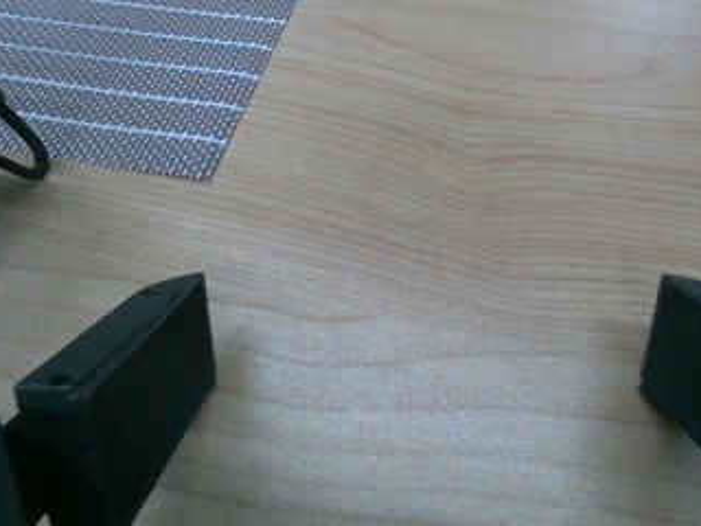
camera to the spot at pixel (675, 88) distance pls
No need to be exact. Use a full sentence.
The distance from the camera to the spot at pixel (675, 88) is 5 in.
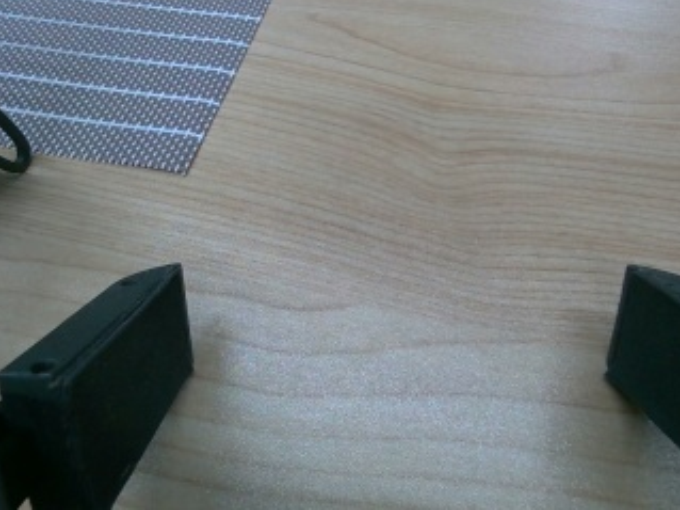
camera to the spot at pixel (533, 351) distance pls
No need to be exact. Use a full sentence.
The distance from the camera to the spot at pixel (533, 351) is 4 in.
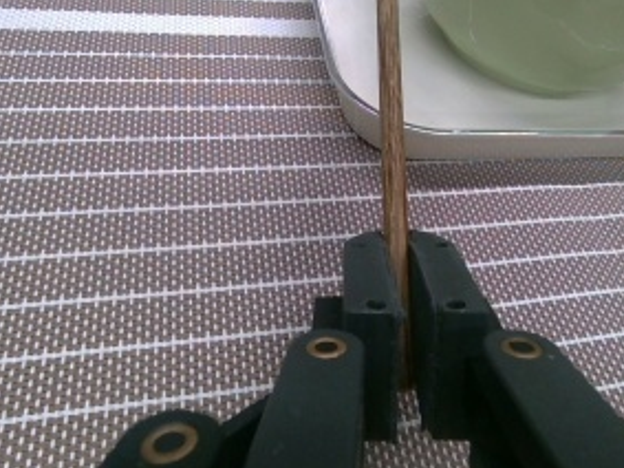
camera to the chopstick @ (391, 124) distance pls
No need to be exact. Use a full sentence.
The distance from the camera to the chopstick @ (391, 124) is 4 in.
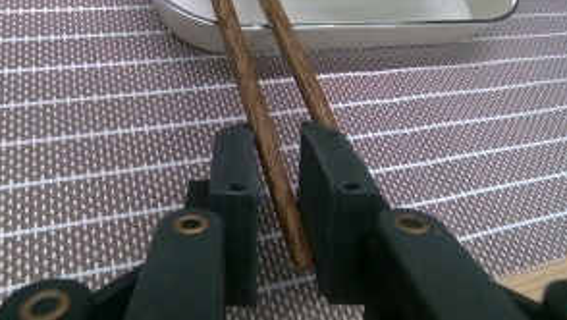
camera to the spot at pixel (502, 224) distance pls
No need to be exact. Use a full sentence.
The distance from the camera to the spot at pixel (502, 224) is 6 in.
